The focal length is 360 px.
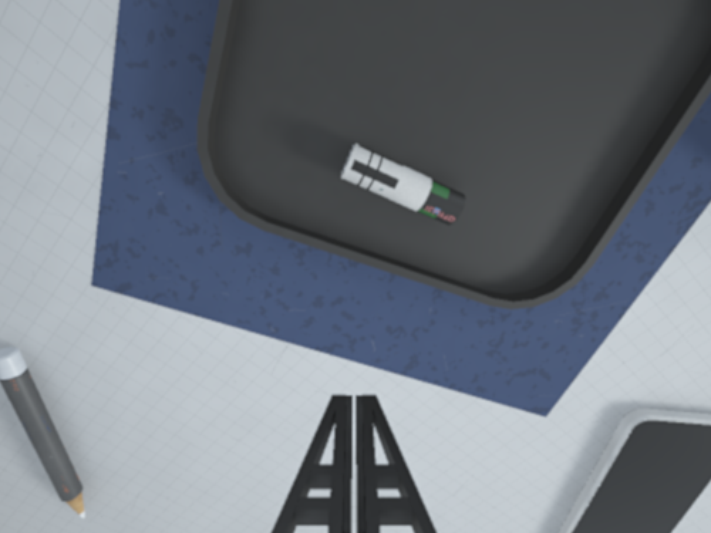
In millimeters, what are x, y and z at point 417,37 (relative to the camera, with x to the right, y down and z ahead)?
(23, -84, 134)

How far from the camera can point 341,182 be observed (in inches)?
6.08

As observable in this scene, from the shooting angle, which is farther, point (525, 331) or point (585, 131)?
point (525, 331)

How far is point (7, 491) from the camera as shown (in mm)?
228

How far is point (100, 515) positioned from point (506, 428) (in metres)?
0.271

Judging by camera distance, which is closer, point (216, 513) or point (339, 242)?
point (339, 242)

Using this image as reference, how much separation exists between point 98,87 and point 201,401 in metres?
0.159

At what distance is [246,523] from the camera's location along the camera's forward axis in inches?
9.72

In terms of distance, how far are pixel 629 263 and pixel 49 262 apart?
0.276 meters

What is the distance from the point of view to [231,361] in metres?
0.194

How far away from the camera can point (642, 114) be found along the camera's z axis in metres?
0.147

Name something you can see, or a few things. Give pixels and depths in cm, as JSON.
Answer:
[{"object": "tray", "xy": [455, 114], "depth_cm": 14.5}, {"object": "marker", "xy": [39, 425], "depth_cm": 19.5}, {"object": "phone", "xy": [646, 478], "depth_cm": 22.7}, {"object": "battery", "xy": [403, 185], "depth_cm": 14.2}]

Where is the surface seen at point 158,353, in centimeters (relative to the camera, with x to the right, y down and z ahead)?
(-10.4, 4.6, 19.0)

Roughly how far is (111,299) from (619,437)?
29.2 centimetres

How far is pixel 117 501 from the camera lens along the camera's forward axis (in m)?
0.234

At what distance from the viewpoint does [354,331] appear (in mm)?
188

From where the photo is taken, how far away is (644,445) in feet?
0.707

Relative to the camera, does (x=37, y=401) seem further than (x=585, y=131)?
Yes
